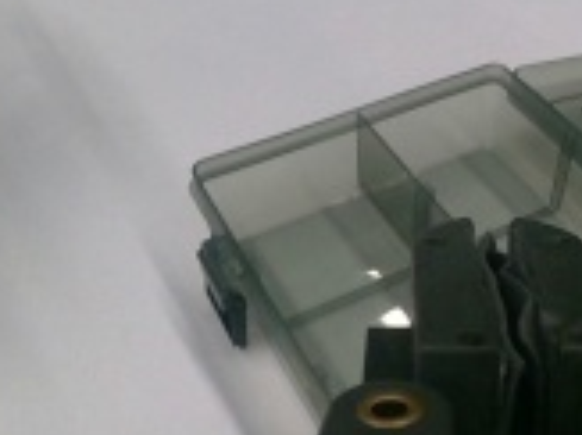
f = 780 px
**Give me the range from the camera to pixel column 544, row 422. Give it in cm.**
7.4 centimetres

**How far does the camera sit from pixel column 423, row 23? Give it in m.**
0.403 metres

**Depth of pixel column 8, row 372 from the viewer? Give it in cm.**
27.1 centimetres

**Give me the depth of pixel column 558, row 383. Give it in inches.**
2.8 inches

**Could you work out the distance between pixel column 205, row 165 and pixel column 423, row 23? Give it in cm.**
18.3 centimetres

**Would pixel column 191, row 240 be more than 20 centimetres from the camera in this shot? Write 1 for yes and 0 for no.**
1

